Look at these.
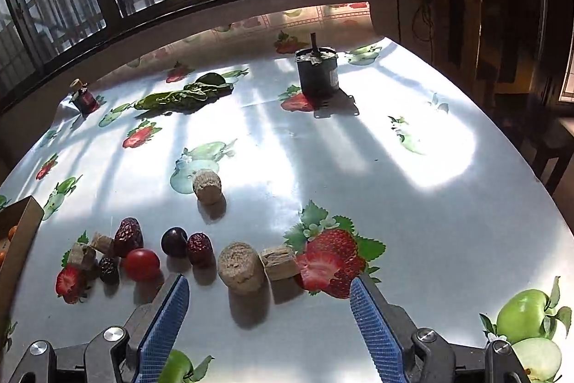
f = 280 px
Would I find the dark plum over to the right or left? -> Left
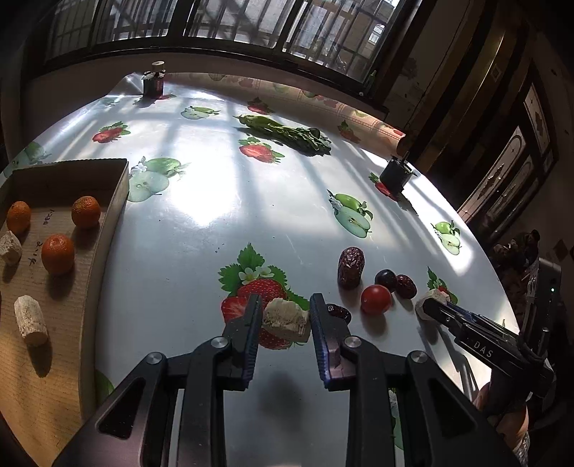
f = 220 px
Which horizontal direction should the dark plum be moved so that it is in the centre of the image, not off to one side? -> Left
